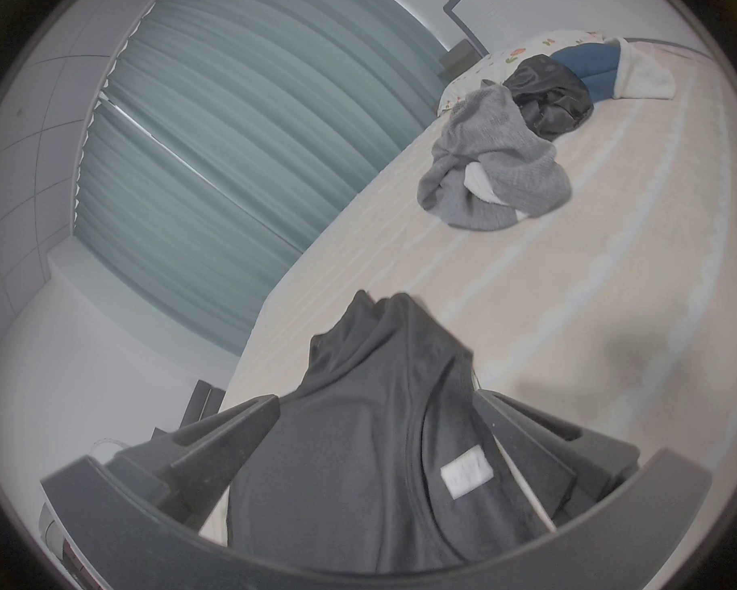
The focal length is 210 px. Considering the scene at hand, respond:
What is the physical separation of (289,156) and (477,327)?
1431mm

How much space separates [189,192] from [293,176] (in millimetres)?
821

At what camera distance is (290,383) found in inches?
13.94

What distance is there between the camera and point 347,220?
78.7cm

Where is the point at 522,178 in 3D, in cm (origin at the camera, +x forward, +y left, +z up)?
(15.1, -14.5, 10.9)

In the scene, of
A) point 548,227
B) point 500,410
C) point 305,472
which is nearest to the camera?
point 500,410

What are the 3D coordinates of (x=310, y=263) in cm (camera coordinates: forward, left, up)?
(84.2, 24.1, 13.2)

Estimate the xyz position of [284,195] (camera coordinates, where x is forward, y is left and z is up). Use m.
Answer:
(1.256, 0.565, 0.665)

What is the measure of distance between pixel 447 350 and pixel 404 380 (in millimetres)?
50

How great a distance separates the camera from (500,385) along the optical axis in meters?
0.12

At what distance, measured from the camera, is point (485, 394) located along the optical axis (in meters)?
0.08

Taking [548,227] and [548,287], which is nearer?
[548,287]

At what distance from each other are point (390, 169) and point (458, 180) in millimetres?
672

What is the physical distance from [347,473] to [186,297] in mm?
2339

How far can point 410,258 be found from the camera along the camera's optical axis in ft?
0.97

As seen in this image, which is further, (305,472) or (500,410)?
(305,472)

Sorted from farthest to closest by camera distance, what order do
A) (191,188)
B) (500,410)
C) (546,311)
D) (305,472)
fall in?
(191,188), (305,472), (546,311), (500,410)

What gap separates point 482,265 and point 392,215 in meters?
0.30

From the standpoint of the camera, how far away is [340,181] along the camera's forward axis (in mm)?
1237

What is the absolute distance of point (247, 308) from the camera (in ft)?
5.91

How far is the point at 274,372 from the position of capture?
447 millimetres

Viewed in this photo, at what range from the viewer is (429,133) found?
70.2cm

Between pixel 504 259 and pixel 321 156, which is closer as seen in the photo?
pixel 504 259
